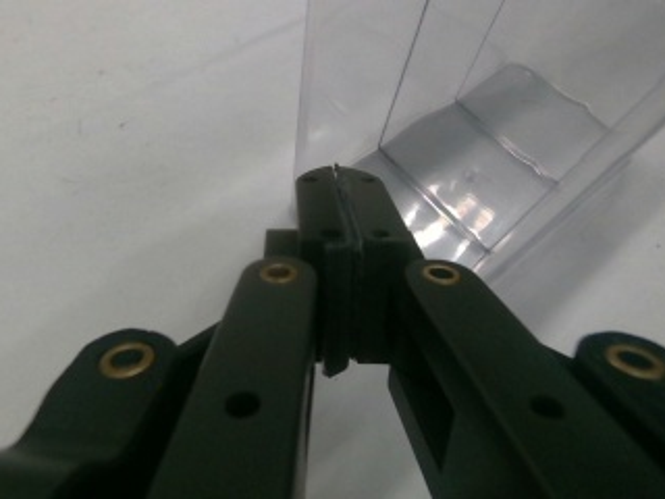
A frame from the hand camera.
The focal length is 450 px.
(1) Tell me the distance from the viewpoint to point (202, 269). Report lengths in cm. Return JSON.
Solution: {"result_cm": 13.3}
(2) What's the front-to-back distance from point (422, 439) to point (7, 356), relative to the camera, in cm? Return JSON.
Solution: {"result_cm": 3.6}
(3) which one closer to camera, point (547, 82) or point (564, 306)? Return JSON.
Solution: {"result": "point (564, 306)"}
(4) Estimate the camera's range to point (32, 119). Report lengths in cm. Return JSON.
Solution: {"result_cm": 15.0}
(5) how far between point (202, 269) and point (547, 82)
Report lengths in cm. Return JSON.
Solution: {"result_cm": 16.3}
